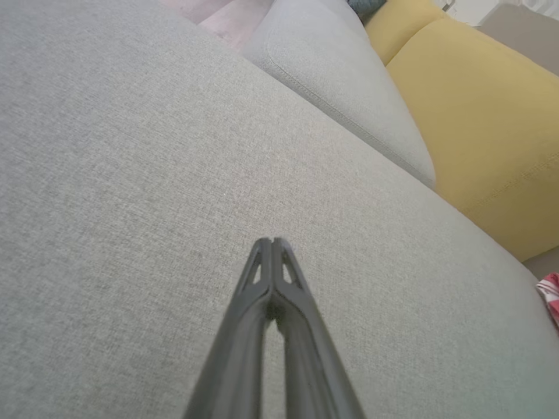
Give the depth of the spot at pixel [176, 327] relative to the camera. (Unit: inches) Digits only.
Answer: 5.5
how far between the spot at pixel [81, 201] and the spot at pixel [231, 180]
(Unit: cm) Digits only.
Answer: 9.8
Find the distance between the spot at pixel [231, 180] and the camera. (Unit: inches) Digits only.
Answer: 8.4
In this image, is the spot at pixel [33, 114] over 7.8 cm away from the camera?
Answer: Yes.
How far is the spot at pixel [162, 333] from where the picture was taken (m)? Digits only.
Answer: 0.135
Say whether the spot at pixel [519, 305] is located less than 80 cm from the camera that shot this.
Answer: Yes.
